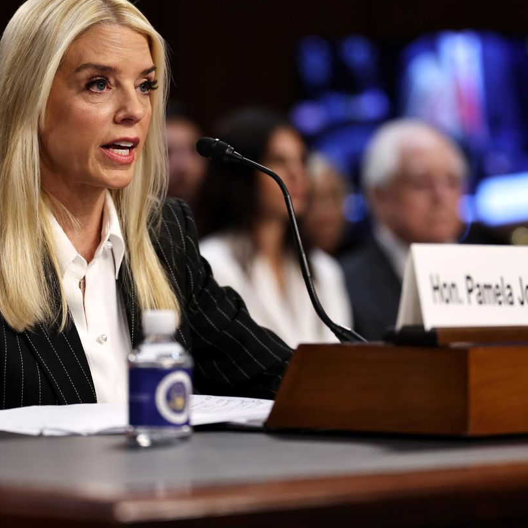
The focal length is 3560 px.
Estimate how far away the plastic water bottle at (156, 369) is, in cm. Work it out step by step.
Edge pixels: (159, 310), (159, 442)
Physical size ≈ 13.0 cm
Size in pixels = 442 − 310 = 132 px
Depth = focal length × physical size ÷ size in pixels = 3560 × 13.0 ÷ 132 = 350.6 cm
